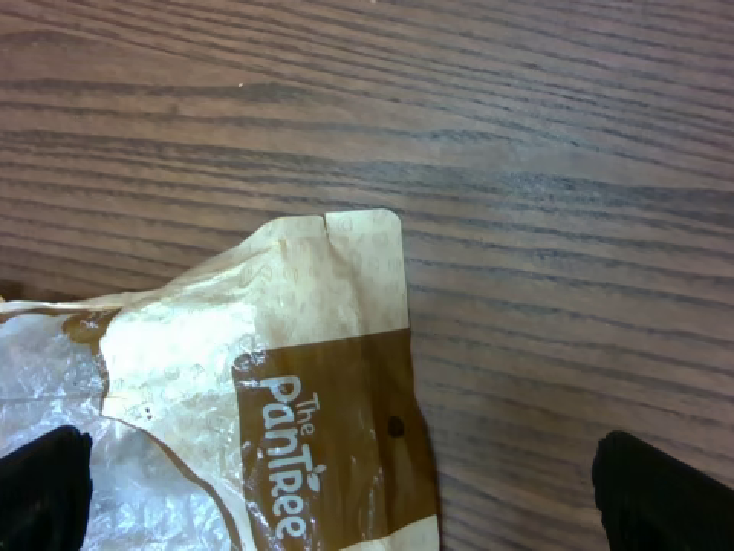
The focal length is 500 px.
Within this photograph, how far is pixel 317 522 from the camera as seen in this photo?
16.0 cm

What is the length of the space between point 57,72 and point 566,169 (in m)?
0.20

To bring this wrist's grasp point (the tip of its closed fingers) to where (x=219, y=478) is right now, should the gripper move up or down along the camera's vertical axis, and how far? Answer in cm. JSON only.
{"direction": "down", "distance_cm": 3.1}

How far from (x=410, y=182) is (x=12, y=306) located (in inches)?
6.41

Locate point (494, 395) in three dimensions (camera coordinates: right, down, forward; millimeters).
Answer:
(46, 43, 180)

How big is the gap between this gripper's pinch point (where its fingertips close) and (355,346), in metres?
0.07

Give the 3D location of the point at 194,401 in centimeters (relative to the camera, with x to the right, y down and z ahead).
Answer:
(-5.6, 4.1, 16.0)

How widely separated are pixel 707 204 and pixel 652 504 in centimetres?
12.3

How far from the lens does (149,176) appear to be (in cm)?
19.5

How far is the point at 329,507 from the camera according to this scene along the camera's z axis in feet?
0.53

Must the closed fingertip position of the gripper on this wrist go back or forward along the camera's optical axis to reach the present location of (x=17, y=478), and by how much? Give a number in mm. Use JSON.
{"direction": "back", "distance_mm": 21}

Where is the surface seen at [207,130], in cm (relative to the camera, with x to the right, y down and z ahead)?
(-6.2, -5.6, 18.9)

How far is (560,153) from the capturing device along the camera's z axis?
170 mm

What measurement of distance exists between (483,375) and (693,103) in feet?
0.37

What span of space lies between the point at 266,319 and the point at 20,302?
0.368ft

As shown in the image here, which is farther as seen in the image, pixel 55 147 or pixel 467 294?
pixel 55 147

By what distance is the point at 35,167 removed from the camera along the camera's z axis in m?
0.20

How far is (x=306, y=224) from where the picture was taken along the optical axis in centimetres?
17.2

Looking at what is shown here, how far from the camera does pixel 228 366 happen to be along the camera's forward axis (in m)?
0.16

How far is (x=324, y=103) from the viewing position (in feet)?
0.59

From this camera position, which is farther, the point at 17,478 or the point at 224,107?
the point at 224,107

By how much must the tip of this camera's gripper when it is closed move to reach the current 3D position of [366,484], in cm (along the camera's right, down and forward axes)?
(0.2, 3.5, 6.9)

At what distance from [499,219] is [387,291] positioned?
0.154 ft

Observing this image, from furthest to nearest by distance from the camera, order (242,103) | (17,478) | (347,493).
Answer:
(242,103), (347,493), (17,478)

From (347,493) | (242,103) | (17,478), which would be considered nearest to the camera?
(17,478)

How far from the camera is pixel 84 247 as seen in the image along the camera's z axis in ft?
0.66

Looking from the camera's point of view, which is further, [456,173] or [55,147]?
[55,147]
